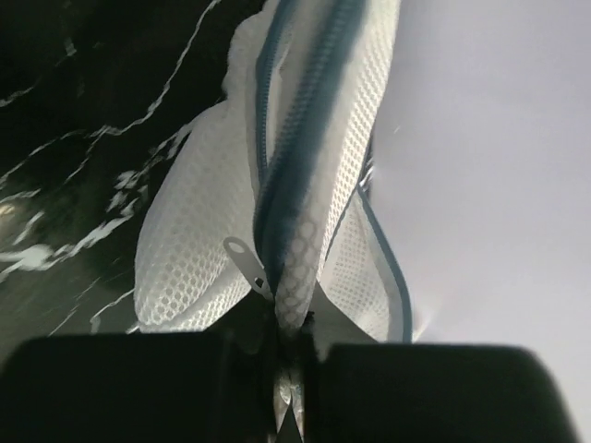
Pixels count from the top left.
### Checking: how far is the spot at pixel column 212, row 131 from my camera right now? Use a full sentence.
The range from the camera to the spot at pixel column 212, row 131 is 13.3 cm.

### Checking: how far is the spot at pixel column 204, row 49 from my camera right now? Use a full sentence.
The range from the camera to the spot at pixel column 204, row 49 is 12.3 cm.

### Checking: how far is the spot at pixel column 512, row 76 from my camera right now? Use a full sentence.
The range from the camera to the spot at pixel column 512, row 76 is 17.9 cm.

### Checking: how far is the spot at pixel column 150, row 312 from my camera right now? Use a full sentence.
The range from the camera to the spot at pixel column 150, row 312 is 13.5 cm.

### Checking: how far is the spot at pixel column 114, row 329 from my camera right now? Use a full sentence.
The range from the camera to the spot at pixel column 114, row 329 is 16.6 cm.

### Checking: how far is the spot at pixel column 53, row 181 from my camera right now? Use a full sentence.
The range from the camera to the spot at pixel column 53, row 181 is 10.8 cm.

